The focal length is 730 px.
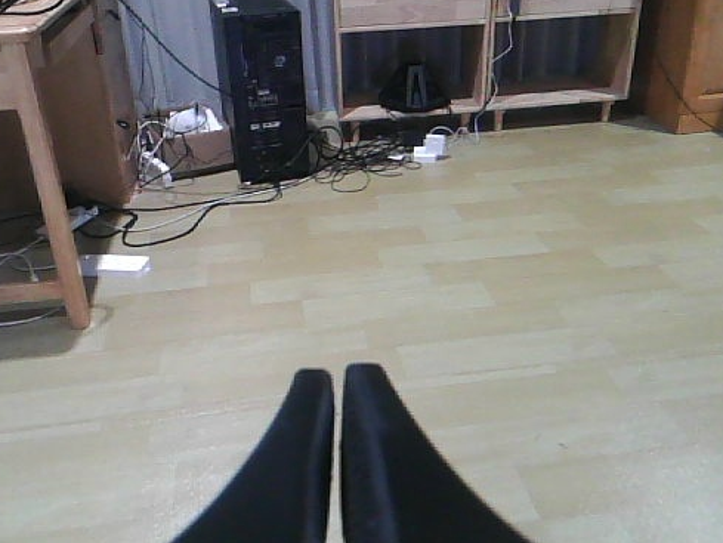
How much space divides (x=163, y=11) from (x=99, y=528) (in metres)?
2.223

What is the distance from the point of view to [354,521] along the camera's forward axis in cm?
8.6

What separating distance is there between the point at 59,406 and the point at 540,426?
98.7cm

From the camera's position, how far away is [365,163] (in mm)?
2721

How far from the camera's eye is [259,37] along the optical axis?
232.0 cm

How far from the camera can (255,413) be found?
1.511 metres

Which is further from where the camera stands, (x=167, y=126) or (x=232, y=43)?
(x=167, y=126)

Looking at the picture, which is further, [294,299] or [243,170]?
[243,170]

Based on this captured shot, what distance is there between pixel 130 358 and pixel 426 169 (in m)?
1.354

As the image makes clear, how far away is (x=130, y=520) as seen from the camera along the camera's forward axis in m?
1.286

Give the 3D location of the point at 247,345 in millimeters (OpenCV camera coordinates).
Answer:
(-267, 174, 1719)

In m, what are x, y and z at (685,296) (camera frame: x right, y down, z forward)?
(0.800, 0.061, 1.854)

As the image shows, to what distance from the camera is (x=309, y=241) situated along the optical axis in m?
2.166

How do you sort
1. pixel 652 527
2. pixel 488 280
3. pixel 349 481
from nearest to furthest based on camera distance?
pixel 349 481
pixel 652 527
pixel 488 280

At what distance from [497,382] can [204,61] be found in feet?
6.704

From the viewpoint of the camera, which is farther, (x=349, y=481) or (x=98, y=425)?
(x=98, y=425)

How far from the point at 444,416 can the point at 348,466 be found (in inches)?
56.11

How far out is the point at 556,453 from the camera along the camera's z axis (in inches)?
54.95

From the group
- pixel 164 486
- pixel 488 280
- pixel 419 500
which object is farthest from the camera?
pixel 488 280

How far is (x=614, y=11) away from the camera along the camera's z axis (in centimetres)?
278.6

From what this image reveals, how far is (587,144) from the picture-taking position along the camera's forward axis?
280.5 centimetres

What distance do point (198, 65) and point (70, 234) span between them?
1.525m

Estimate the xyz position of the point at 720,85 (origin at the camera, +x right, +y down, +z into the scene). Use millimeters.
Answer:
(1362, -710, 2811)
